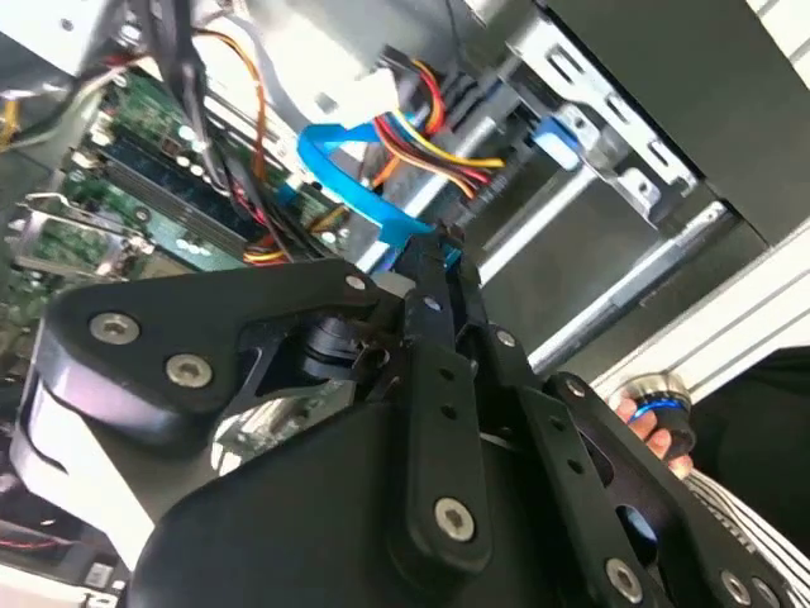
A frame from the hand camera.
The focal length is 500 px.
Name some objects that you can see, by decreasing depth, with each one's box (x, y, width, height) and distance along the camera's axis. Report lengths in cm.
1. green circuit board: [0, 269, 54, 59]; 36.4 cm
2. green circuit board: [32, 219, 78, 52]; 34.3 cm
3. green circuit board: [110, 72, 179, 117]; 29.6 cm
4. white plastic connector: [71, 151, 26, 19]; 29.2 cm
5. black cable bundle: [132, 0, 201, 261]; 18.4 cm
6. multicolored wire bundle: [372, 60, 132, 139]; 17.9 cm
7. white plastic connector: [328, 68, 71, 61]; 17.7 cm
8. white plastic connector: [535, 133, 46, 38]; 16.9 cm

